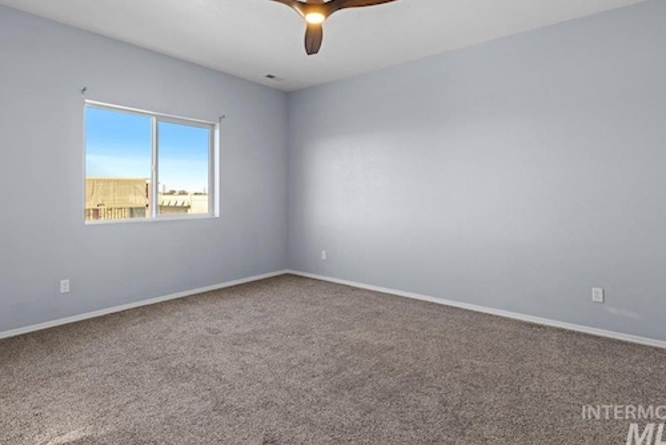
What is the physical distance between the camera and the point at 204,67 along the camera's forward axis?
4.48m

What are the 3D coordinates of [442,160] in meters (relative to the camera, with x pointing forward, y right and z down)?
(4.18, 1.21, -0.69)

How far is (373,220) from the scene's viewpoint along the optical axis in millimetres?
4781

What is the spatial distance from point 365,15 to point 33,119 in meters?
3.01

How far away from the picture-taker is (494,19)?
3296 mm

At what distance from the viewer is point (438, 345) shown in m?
3.07

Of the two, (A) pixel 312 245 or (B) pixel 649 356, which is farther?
(A) pixel 312 245

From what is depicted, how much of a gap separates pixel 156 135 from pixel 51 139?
1.09 meters

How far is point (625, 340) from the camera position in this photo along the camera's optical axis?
321 cm

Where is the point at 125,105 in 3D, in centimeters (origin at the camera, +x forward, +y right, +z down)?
(379, -216, -122)

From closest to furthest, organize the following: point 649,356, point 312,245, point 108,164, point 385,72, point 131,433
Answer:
point 131,433 < point 649,356 < point 108,164 < point 385,72 < point 312,245

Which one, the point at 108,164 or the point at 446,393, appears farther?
the point at 108,164

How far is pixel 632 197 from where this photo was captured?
315 centimetres

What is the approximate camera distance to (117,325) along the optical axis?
3391mm

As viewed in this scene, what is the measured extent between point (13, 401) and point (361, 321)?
8.38 ft

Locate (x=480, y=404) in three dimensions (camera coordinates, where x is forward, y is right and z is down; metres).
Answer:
(2.21, 0.82, 1.02)

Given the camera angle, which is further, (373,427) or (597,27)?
(597,27)

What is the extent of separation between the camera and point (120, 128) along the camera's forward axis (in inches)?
154

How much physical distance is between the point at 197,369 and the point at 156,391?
324 mm

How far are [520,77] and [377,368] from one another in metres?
3.00

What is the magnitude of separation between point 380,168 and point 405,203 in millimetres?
557

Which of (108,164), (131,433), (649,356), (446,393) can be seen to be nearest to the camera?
(131,433)

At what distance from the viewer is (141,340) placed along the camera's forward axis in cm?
307
